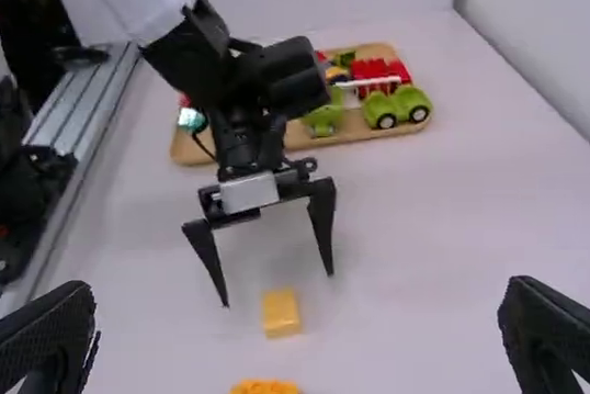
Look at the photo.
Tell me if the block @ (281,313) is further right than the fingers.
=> no
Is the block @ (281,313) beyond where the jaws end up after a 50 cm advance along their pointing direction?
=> no
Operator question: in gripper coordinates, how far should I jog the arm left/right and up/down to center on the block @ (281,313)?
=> left by 1.7 cm, then down by 23.9 cm
